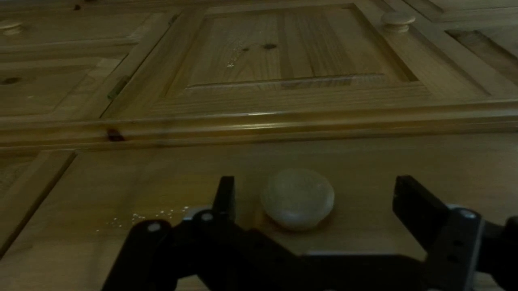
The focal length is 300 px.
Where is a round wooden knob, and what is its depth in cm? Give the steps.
Pixel: (299, 199)
Edge pixels: (266, 181), (328, 215)
Size in the image = √((328 - 266)² + (215 - 181)²) = 71 px
True size ≈ 4.2 cm
Depth = focal length · true size / size in the image = 300 · 4.2 / 71 = 17.7 cm
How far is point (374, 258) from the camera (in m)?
0.09
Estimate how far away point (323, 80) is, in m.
0.33
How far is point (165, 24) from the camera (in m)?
0.53
